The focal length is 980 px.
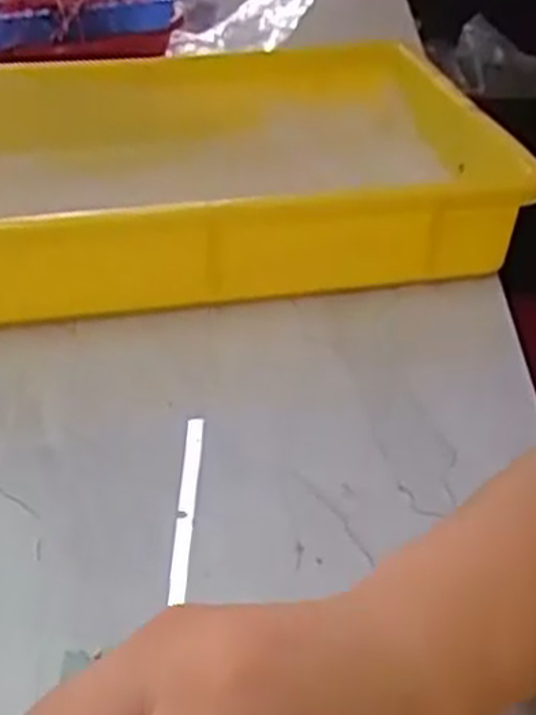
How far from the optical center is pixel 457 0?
127.8 cm

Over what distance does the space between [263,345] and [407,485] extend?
0.431 ft

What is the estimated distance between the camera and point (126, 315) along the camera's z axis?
534 millimetres

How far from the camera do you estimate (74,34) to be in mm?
752

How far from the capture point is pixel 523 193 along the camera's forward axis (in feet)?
1.773

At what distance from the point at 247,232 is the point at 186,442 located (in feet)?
0.410

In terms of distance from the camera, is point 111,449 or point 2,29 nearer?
point 111,449

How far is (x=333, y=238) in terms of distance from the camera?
0.533 meters

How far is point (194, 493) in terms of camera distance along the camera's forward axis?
16.39 inches

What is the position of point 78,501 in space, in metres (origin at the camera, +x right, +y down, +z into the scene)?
(-0.082, 0.062, 0.415)

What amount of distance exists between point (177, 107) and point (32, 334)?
0.771ft

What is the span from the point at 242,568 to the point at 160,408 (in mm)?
109

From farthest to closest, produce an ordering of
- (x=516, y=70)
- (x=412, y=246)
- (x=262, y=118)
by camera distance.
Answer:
(x=516, y=70) → (x=262, y=118) → (x=412, y=246)

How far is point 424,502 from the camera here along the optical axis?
1.395 feet

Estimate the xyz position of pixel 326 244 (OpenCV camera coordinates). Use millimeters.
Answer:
(31, -59, 534)

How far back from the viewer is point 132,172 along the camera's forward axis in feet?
2.326

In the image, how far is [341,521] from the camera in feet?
1.355

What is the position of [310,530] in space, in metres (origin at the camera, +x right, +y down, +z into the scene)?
(0.018, 0.072, 0.407)

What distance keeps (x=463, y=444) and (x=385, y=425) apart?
3.7 cm

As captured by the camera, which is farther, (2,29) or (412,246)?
(2,29)

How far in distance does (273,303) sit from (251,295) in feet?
0.047

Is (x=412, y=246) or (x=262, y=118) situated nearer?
(x=412, y=246)

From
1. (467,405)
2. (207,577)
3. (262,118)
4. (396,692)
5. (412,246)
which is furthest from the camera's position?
(262,118)
